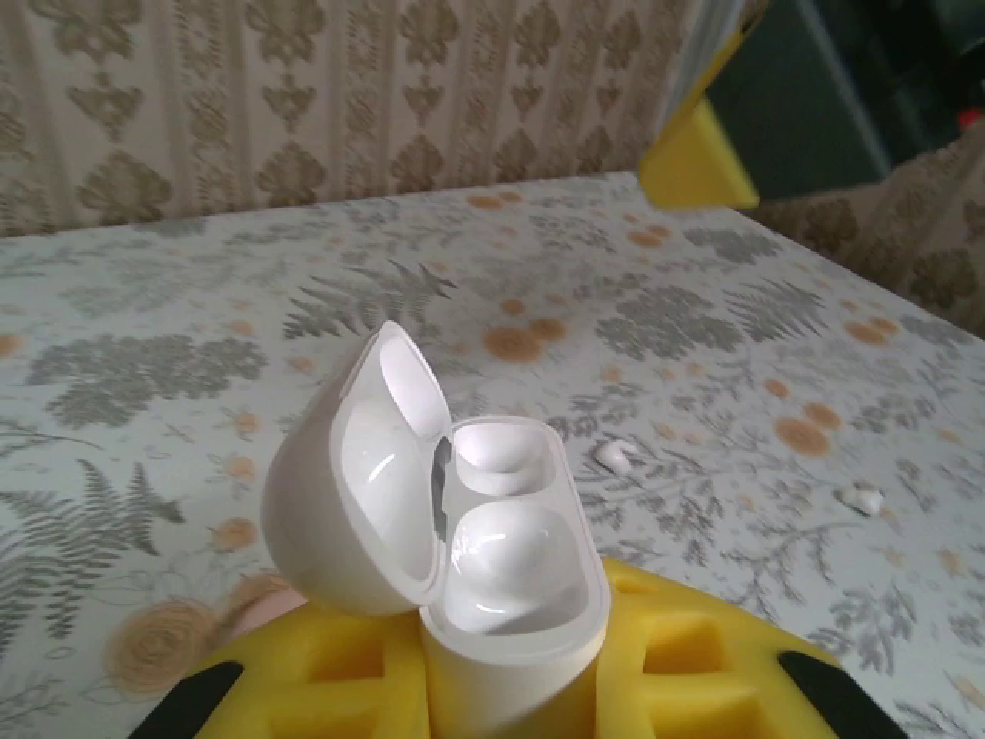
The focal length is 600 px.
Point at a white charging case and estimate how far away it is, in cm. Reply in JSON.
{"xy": [397, 508], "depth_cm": 6.9}
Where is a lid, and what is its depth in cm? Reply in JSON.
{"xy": [354, 538], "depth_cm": 5.8}
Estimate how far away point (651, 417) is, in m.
0.417
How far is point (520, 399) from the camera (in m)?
0.408
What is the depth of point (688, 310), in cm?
55.1
